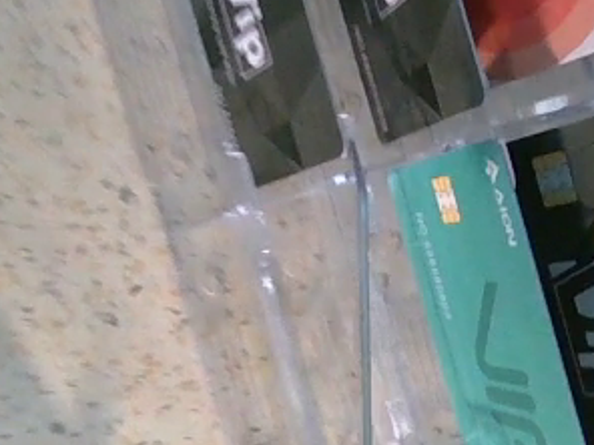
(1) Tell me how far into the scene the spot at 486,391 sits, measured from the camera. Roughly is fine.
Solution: 7 inches.
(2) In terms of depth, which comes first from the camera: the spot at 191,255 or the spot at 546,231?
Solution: The spot at 546,231.
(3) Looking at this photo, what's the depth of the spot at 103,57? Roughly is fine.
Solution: 10 inches.
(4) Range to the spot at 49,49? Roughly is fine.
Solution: 10 inches.
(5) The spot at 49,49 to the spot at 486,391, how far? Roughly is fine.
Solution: 6 inches.
